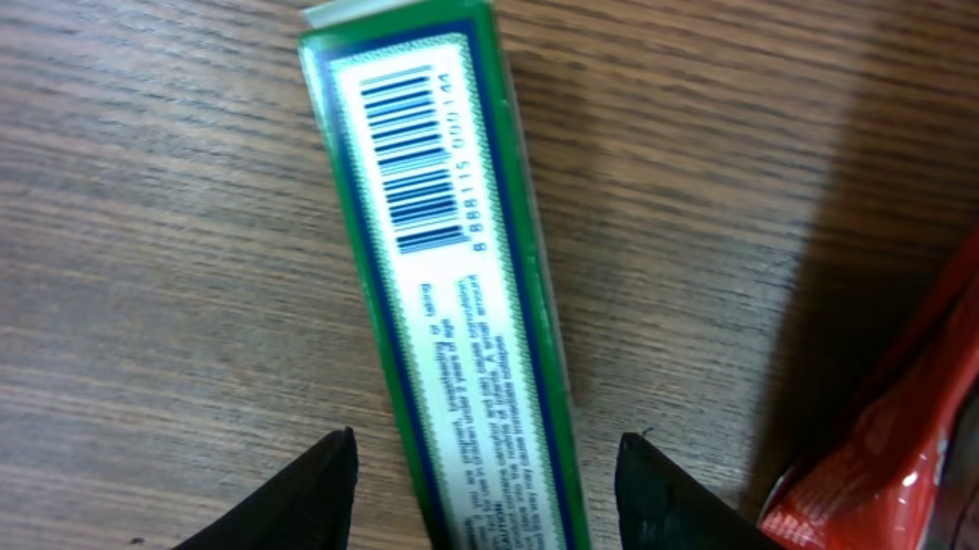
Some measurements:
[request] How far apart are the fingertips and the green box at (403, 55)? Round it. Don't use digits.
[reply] Three inches.
